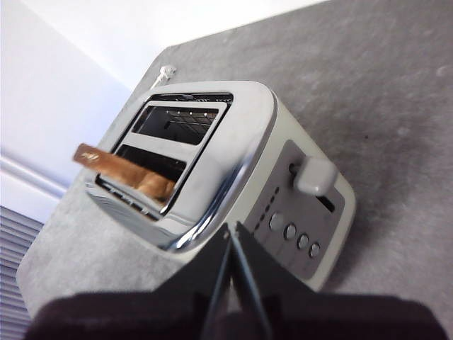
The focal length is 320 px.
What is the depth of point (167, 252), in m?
0.22
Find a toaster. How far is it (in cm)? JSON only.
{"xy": [241, 161], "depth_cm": 21.4}
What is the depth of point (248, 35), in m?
0.69
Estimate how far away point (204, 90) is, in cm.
29.1
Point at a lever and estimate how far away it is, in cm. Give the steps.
Pixel: (316, 173)
Edge pixels: (289, 169), (335, 181)
Size in pixels = √((335 − 289)² + (181 − 169)²) = 48 px
True size ≈ 3.3 cm
Depth = focal length × true size ÷ size in pixels = 320 × 3.3 ÷ 48 = 22.0 cm
